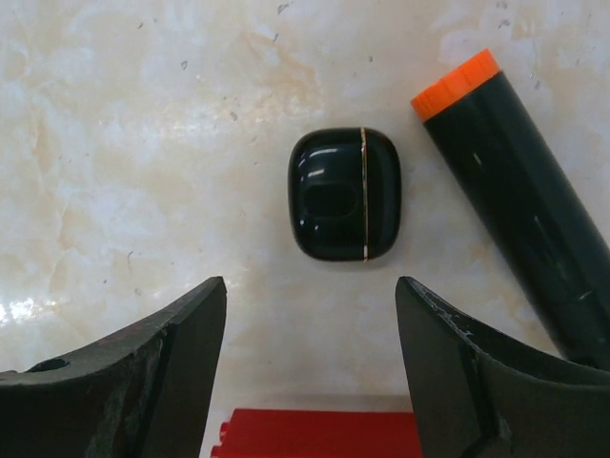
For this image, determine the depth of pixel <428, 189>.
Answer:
roughly 17.6 cm
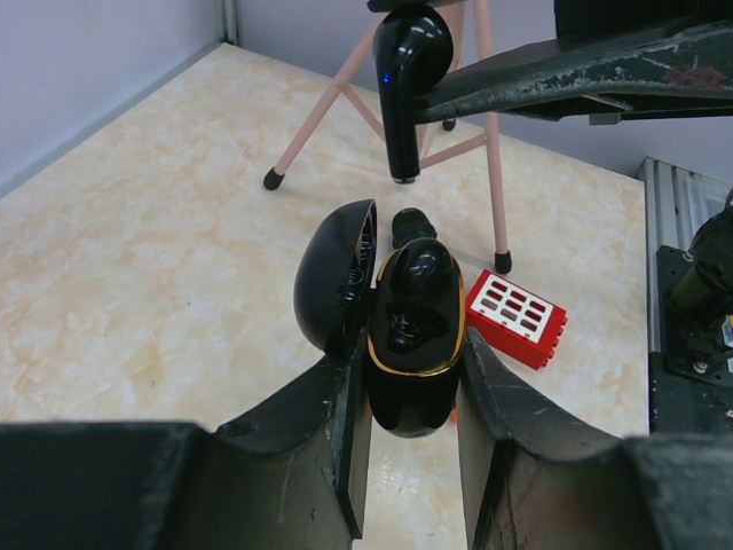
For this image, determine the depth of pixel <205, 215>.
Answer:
roughly 57.3 cm
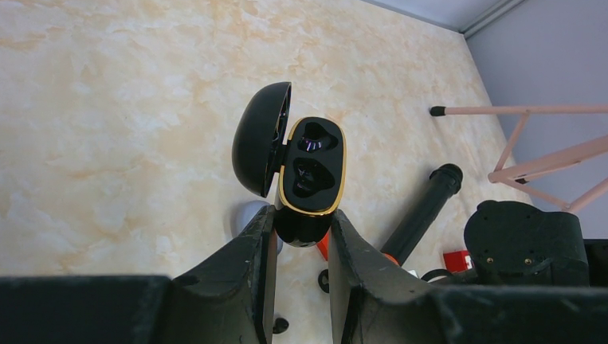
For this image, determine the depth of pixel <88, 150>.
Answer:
roughly 30.5 cm
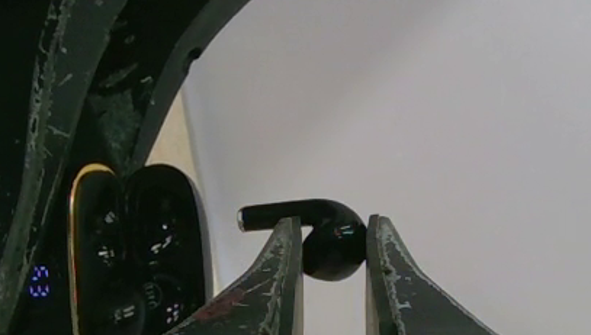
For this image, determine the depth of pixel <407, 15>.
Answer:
roughly 70.5 cm
